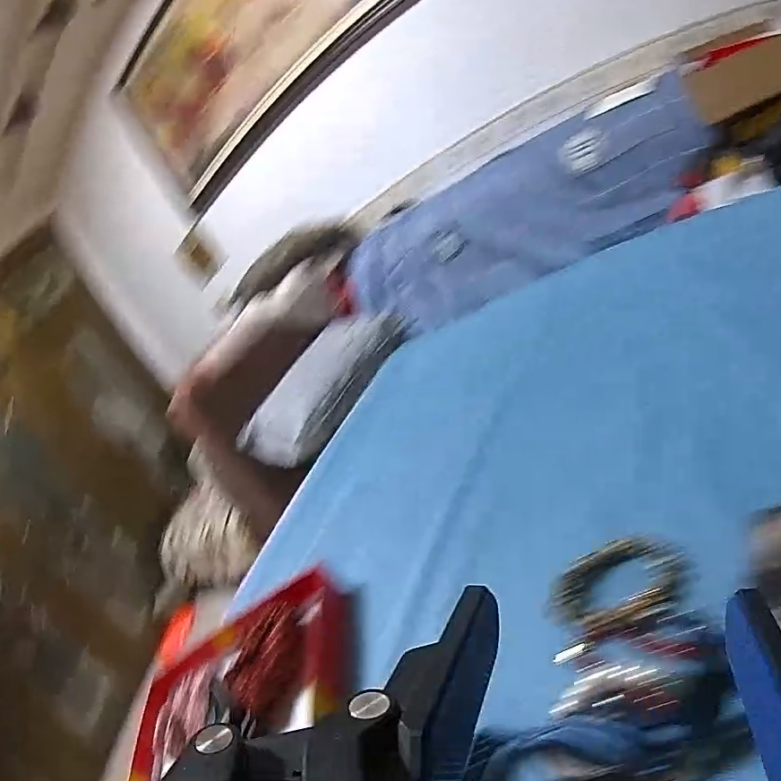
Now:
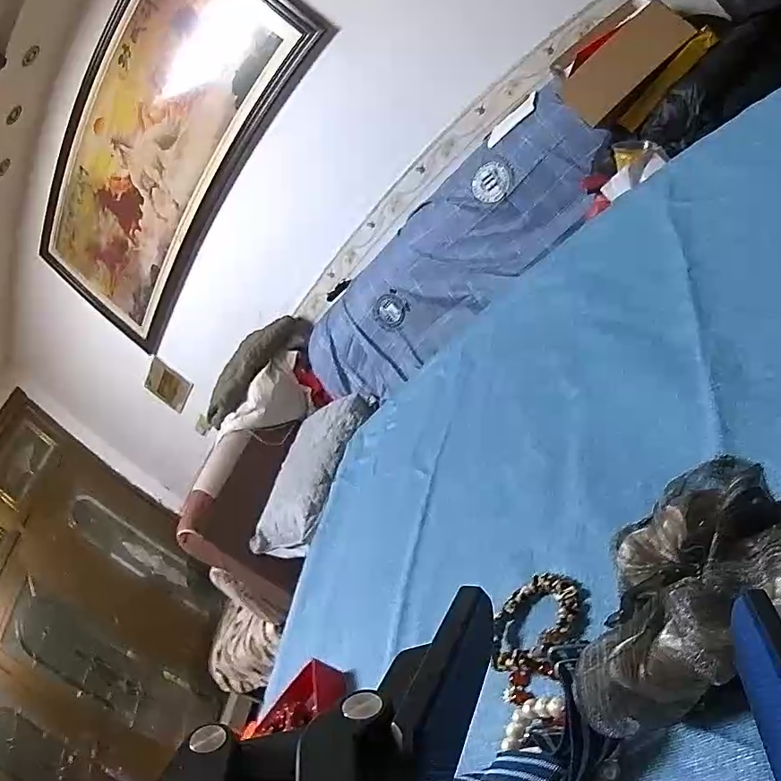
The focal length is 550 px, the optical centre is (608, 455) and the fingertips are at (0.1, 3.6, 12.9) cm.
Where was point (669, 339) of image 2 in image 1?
out of view
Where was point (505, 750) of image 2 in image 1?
[566, 714]
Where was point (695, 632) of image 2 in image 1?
out of view
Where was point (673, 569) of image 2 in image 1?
out of view
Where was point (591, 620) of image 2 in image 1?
[695, 592]
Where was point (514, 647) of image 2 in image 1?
[586, 606]
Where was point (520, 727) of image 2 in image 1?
[586, 692]
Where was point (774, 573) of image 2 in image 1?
out of view
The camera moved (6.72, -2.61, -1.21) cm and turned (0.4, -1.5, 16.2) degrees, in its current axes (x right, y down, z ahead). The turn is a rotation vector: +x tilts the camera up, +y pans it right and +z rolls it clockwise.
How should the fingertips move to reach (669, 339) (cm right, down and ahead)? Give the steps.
Same point in image 1: out of view, so can't triangulate
Depth by eye: about 34.0 cm
Right of the camera: about 3.8 cm
Down from the camera: about -7.4 cm
From the fingertips = (right, down, depth) - fingertips = (3.8, -7.4, 34.0) - (0.1, 3.6, 12.9) = (3.7, -11.0, 21.1) cm
Would the fingertips close on that exact spot? no
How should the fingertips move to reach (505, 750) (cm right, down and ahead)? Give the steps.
Same point in image 1: (566, 714)
Lens distortion: too large to triangulate
Depth by eye: about 21.6 cm
Right of the camera: about -4.6 cm
Down from the camera: about 13.1 cm
From the fingertips = (right, down, depth) - fingertips = (-4.6, 13.1, 21.6) - (0.1, 3.6, 12.9) = (-4.7, 9.5, 8.7) cm
Would the fingertips close on that exact spot? no
